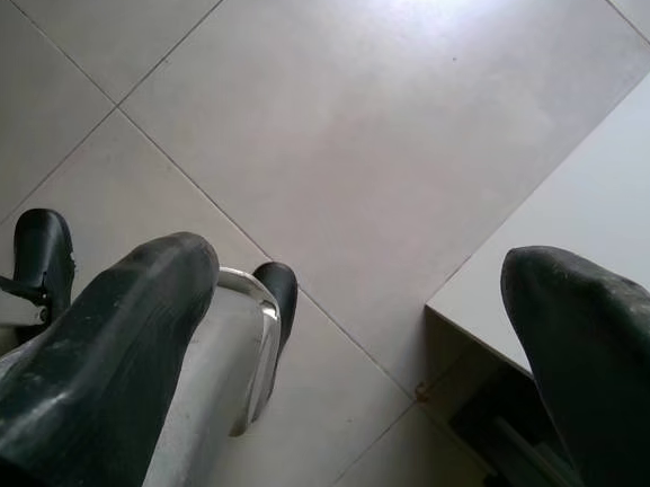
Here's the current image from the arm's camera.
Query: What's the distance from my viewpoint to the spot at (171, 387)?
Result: Approximately 8.1cm.
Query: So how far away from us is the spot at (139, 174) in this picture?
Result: The spot at (139, 174) sits about 62.6cm away.
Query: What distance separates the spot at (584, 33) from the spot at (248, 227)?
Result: That's roughly 54.2cm.
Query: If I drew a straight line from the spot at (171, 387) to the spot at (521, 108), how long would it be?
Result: It comes to 66.4cm.
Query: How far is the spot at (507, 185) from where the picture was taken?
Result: Approximately 63.8cm.
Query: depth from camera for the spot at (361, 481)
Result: Around 66.1cm.
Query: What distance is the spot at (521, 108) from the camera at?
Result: 63.2cm or so.
